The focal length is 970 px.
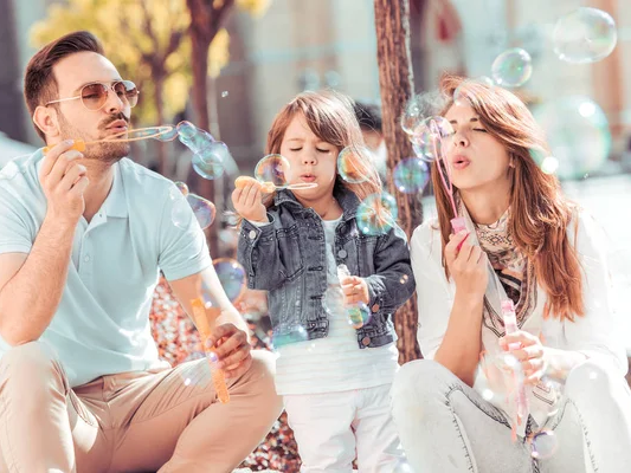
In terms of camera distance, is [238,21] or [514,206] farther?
[238,21]

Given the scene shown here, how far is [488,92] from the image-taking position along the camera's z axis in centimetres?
254

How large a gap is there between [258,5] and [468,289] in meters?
7.82

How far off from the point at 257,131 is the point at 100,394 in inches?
763

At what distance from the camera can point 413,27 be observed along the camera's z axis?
22122mm

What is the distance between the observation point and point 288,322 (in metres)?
2.60

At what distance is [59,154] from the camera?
2.42m

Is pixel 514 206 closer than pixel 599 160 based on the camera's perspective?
Yes

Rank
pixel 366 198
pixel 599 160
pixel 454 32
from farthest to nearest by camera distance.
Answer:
pixel 454 32 > pixel 599 160 > pixel 366 198

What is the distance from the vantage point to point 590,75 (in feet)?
71.4

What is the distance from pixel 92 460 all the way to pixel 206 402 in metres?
0.33

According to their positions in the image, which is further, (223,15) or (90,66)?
(223,15)

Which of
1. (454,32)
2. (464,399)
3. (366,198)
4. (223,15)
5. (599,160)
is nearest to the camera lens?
(464,399)

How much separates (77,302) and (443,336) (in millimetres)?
1002

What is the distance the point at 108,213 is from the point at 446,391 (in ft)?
3.57

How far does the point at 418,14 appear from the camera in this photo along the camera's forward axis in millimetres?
22013

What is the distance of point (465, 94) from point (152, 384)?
1.17 meters

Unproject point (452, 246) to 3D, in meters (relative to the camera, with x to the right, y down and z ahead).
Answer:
(0.34, 0.02, 2.40)

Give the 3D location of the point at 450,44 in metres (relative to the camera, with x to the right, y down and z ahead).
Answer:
(3.00, -4.28, 21.58)

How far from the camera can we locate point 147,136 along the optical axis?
2.61 metres

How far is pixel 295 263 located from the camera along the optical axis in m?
2.60

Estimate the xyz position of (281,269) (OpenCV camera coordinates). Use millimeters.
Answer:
(-92, 87, 2584)

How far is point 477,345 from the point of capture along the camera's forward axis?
244cm
